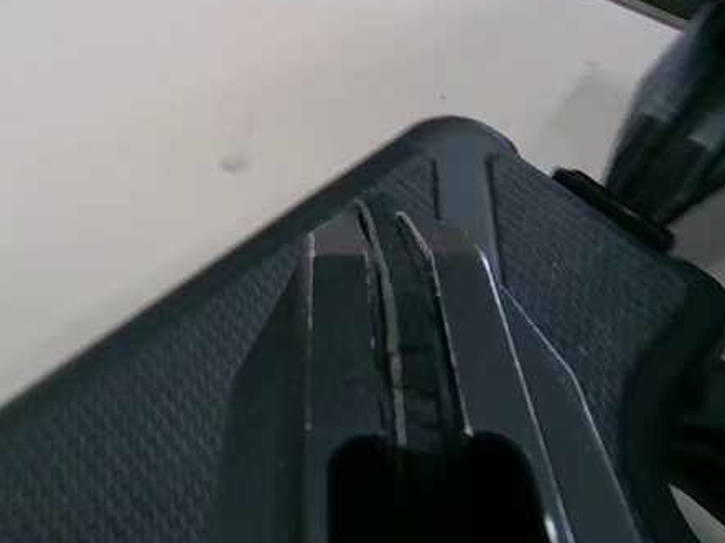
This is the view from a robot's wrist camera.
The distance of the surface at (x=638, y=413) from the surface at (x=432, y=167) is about 65 mm.
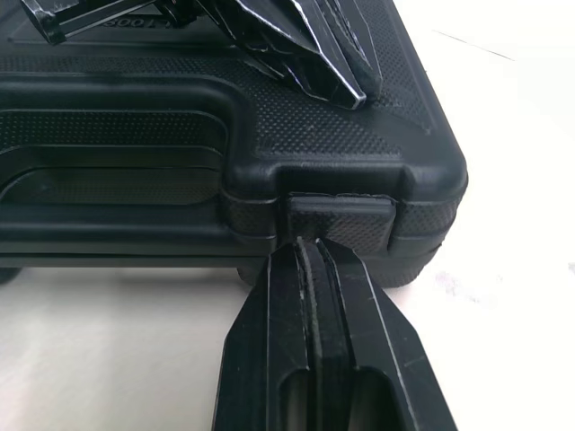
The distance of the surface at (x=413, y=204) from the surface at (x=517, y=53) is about 221 mm.
